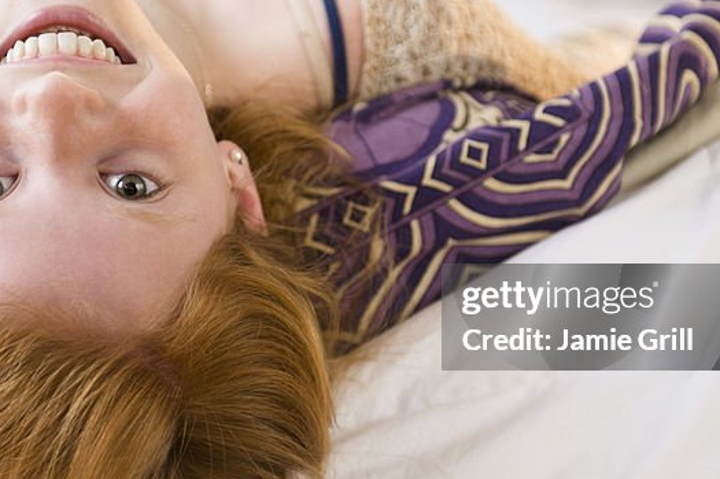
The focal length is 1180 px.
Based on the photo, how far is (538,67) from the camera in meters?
1.16

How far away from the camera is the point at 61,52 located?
0.85 metres

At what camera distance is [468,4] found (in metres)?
1.08

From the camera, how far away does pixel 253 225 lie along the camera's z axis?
35.3 inches

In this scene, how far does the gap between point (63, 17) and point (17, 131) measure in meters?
0.13

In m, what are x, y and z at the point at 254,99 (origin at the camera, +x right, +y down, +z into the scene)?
(-0.09, -0.12, 1.03)

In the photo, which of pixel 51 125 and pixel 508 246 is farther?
pixel 508 246

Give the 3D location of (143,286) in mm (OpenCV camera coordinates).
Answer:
(-143, 31, 781)

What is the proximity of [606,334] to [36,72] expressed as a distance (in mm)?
458

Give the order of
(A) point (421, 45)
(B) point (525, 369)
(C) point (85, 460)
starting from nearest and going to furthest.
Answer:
1. (C) point (85, 460)
2. (B) point (525, 369)
3. (A) point (421, 45)

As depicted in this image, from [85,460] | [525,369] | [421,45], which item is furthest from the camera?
[421,45]

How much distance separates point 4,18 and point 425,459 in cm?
45

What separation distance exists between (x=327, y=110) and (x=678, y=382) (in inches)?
15.3

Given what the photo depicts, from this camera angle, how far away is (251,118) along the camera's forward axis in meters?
1.00

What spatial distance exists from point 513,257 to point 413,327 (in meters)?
0.11

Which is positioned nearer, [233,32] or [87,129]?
[87,129]

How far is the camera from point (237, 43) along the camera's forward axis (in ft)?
3.49

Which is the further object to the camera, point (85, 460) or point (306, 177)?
point (306, 177)

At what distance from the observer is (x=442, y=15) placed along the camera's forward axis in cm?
106

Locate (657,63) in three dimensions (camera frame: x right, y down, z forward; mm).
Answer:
(251, -148, 1005)

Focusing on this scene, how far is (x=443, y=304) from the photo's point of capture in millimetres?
929

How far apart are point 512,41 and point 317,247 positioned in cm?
34

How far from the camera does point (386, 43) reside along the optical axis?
105 centimetres
